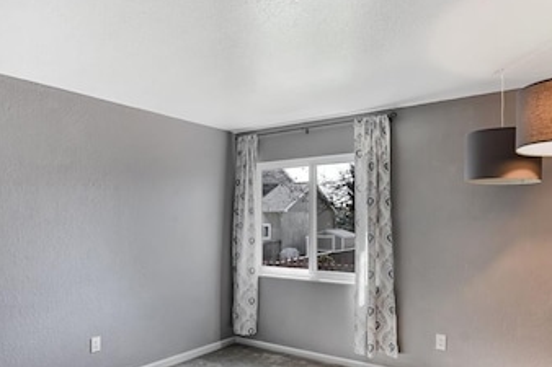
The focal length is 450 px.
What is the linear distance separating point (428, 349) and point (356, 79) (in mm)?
2354

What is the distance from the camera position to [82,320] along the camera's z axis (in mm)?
3707

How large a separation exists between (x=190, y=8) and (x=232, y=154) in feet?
9.52

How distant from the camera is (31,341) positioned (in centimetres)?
341

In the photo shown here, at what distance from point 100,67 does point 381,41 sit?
1882 mm

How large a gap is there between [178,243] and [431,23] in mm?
3158

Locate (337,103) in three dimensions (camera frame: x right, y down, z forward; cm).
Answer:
(55, -68, 394)

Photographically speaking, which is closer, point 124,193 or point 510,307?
point 510,307

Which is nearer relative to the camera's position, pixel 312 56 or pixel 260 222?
pixel 312 56

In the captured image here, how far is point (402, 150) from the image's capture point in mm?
3963

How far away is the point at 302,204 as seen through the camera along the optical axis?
4.78 metres

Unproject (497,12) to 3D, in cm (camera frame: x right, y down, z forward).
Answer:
(111, -85, 221)

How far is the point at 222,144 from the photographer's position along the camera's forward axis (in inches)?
200

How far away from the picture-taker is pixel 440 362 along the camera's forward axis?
361 cm

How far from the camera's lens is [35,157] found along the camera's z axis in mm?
3545

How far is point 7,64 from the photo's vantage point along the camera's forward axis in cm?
323

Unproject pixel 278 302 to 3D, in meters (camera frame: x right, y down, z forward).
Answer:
(0.04, 1.28, 4.71)

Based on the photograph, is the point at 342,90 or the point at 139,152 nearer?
the point at 342,90

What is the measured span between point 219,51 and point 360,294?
2.42 metres

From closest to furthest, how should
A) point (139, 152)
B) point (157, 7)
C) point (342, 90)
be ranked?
point (157, 7) < point (342, 90) < point (139, 152)

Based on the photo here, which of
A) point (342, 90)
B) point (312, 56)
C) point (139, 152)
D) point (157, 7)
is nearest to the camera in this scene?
point (157, 7)

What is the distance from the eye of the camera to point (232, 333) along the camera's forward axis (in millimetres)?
4991

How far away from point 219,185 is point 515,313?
319cm
